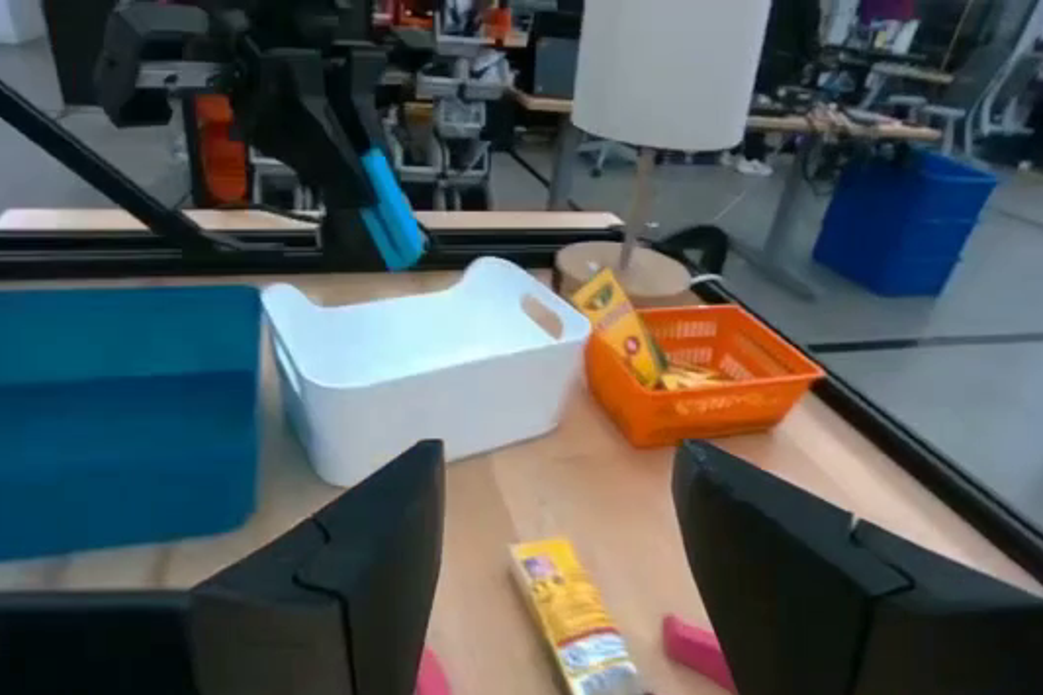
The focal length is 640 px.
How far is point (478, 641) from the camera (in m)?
0.307
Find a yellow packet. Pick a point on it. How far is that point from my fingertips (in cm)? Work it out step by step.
Where the fingertips would meet: at (560, 461), depth ≈ 10.9 cm
Yellow packet: at (601, 300), depth ≈ 48.2 cm
Forward = object depth − fingertip depth = 48.2 − 10.9 = 37.3 cm
Right of the fingertips ≈ 6.7 cm
Down from the fingertips ≈ -5.9 cm
Distance = √(forward² + right² + down²) = √(37.3² + 6.7² + (-5.9)²) = 38.4 cm
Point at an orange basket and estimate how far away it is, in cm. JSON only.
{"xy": [711, 335], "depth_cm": 54.3}
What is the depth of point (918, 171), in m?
2.729
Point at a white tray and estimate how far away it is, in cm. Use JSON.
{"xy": [366, 365], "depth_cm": 48.7}
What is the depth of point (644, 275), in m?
0.634
